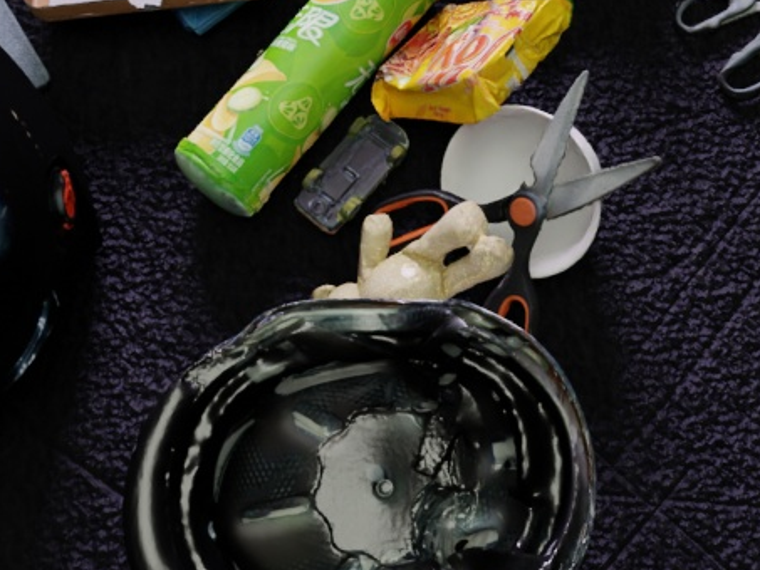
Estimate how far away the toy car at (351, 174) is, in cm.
106.7
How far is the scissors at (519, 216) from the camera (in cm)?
100.9
